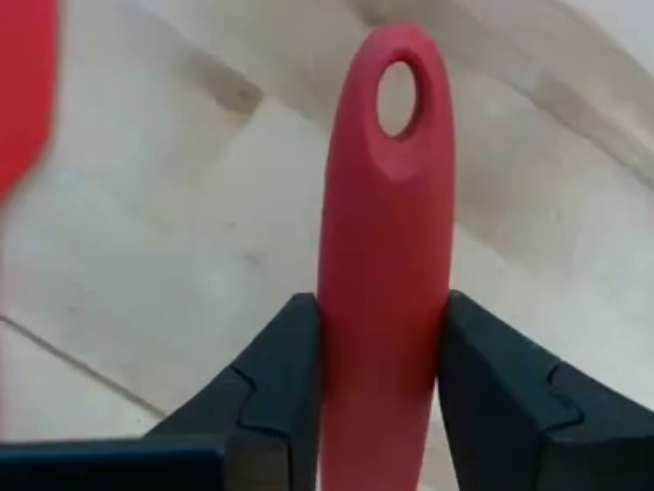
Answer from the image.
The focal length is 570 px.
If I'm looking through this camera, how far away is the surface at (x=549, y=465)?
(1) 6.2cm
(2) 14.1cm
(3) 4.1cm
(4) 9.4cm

1

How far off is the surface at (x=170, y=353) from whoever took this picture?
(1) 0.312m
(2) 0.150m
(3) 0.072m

2

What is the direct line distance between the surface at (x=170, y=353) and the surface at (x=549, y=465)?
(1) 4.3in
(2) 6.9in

1

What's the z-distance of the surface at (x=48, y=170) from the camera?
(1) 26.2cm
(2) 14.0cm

2

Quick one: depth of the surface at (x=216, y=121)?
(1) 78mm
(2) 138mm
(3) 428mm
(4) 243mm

2

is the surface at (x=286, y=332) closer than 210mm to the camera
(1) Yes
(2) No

1

